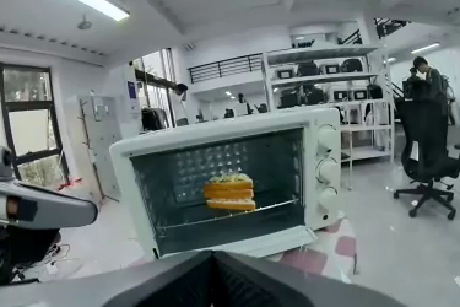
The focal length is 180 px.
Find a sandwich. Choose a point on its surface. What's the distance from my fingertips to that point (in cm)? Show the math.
Where the fingertips would meet: pixel (203, 245), depth ≈ 10.7 cm
Sandwich: pixel (228, 192), depth ≈ 37.1 cm
Forward = object depth - fingertip depth = 37.1 - 10.7 = 26.4 cm
Right of the fingertips ≈ 3.6 cm
Down from the fingertips ≈ 1.5 cm
Straight-line distance = √(forward² + right² + down²) = √(26.4² + 3.6² + 1.5²) = 26.7 cm
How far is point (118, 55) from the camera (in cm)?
336.9
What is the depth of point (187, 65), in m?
4.861
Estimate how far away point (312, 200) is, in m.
0.343
